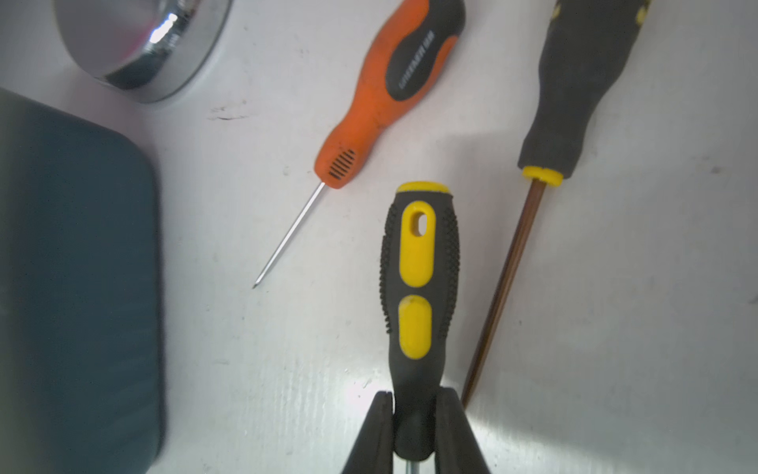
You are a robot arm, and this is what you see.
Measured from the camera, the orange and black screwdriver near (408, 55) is four inches away.
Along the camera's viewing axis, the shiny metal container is six inches out.
